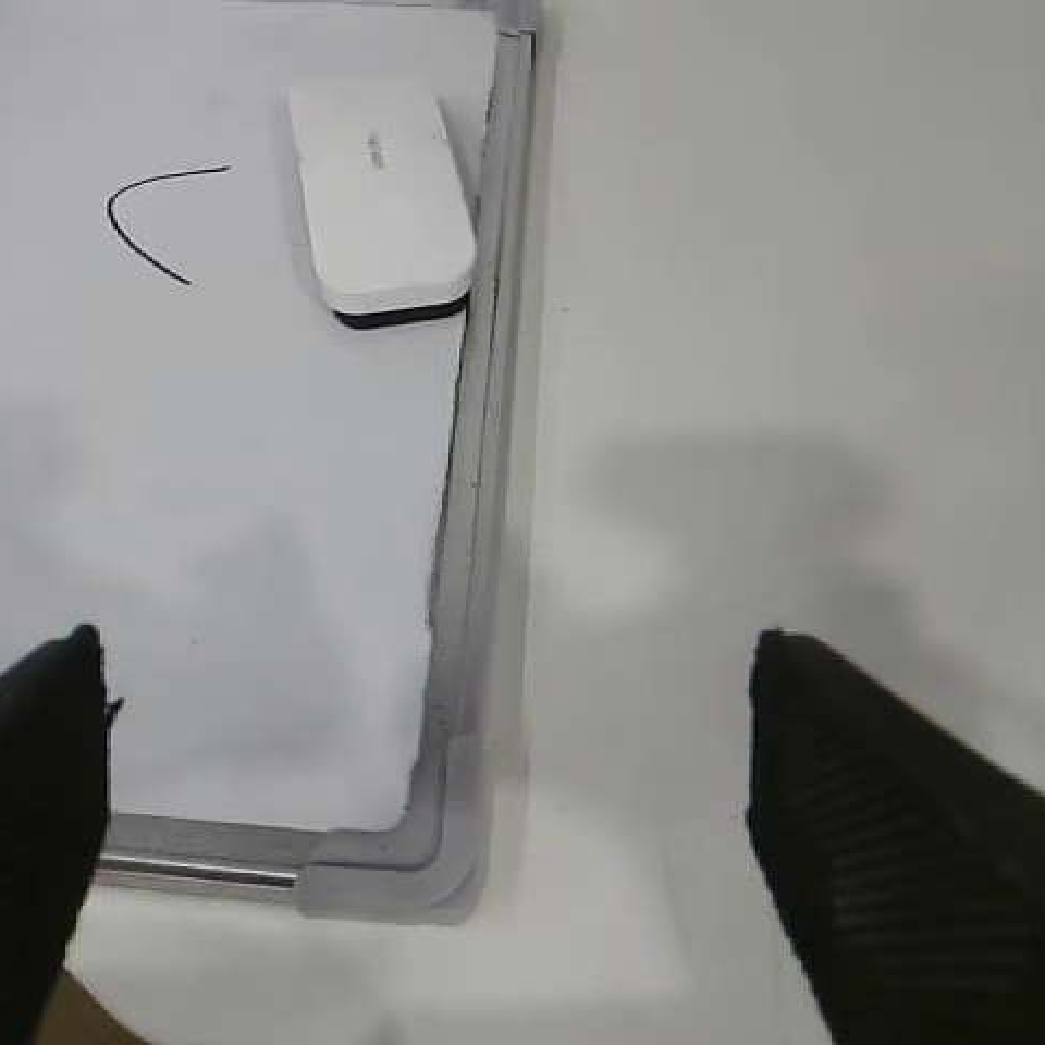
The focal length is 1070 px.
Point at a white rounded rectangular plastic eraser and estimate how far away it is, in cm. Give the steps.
Position in the image: (379, 175)
Opposite edges: (305, 209), (462, 185)
Apparent size = sqrt((462 - 305)^2 + (209 - 185)^2) = 159 px
Actual size: about 6.4 cm
Distance from the camera = focal length * actual size / apparent size = 1070 * 6.4 / 159 = 43.1 cm
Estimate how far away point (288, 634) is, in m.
0.348
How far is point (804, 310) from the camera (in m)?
0.439
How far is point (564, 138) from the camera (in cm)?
50.5
